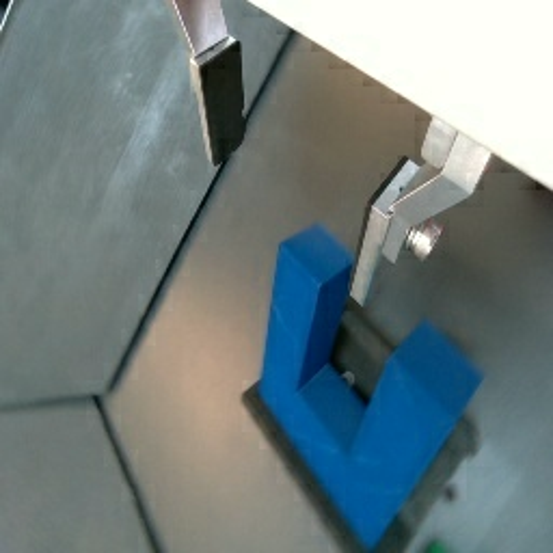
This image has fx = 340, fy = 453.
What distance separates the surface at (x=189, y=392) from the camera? 0.311 m
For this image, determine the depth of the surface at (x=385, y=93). 0.263 m
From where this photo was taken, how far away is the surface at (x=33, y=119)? 0.308 m
